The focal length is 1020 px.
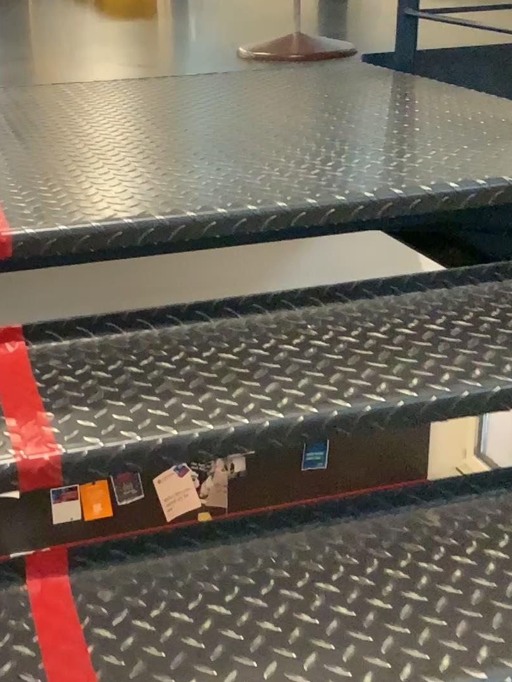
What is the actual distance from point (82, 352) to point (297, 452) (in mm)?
334

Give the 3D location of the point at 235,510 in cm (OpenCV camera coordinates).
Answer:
(-3, 21, 127)

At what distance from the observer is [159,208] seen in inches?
56.4

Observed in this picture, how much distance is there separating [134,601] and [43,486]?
17 cm

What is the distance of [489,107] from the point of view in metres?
2.02

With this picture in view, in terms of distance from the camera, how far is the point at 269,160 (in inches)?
66.2

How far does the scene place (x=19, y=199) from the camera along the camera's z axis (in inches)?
58.5

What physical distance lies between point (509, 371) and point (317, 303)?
33 cm

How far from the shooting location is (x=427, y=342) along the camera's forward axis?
140cm

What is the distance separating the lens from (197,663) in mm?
1065

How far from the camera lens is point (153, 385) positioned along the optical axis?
50.6 inches

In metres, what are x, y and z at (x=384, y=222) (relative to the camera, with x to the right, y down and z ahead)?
(0.20, -0.18, 1.58)

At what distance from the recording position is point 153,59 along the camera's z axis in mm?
2740

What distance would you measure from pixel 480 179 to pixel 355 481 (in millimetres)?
539

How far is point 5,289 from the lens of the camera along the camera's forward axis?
7.78ft

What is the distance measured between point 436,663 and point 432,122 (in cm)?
114

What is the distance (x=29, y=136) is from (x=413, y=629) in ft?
3.89

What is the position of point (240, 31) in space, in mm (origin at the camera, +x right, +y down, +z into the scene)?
(-48, -958, 3130)
